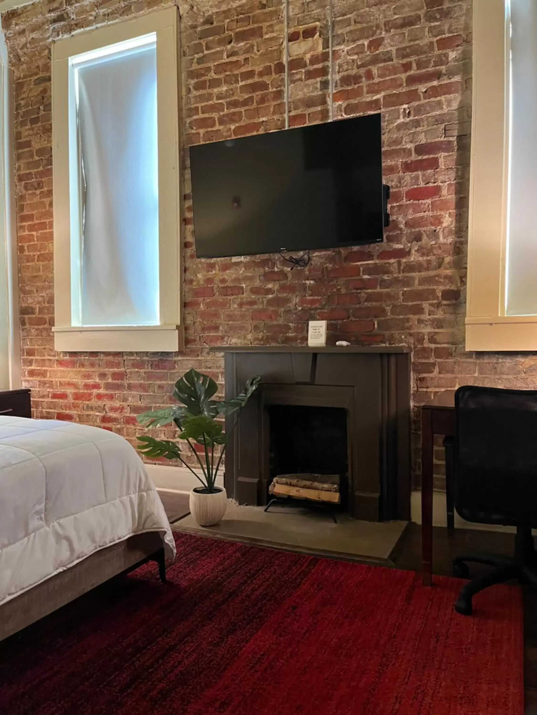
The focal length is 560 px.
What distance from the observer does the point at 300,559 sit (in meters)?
2.54

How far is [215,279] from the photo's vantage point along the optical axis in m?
3.58

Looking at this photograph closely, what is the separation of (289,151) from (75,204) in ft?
5.86

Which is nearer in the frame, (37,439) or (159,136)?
(37,439)

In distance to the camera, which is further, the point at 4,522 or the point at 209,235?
the point at 209,235

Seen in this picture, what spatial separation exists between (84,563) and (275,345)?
1.77 metres

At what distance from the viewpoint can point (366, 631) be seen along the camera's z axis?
1.91m

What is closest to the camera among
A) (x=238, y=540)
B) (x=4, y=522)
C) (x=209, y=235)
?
(x=4, y=522)

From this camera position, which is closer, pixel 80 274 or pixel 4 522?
pixel 4 522

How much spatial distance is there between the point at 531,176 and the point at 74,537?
2.66 metres

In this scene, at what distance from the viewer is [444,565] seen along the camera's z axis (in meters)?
2.47

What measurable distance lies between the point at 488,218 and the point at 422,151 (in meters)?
0.52

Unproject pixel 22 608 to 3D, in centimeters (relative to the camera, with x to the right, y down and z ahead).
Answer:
(-74, 75, 168)

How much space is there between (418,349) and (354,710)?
1.94 m

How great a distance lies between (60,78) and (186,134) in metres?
1.18

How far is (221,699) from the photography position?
5.11 feet

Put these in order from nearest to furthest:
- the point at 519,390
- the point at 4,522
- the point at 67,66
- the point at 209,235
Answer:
the point at 4,522
the point at 519,390
the point at 209,235
the point at 67,66

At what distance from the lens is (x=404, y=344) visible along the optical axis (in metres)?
3.09

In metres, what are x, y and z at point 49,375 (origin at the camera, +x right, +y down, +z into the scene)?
(-1.65, 0.14, 4.19)

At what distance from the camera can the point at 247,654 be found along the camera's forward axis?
1.78 meters

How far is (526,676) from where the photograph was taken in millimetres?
1684

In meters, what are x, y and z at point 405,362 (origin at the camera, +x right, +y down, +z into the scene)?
(0.73, 0.02, 2.99)

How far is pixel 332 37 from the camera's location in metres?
3.19
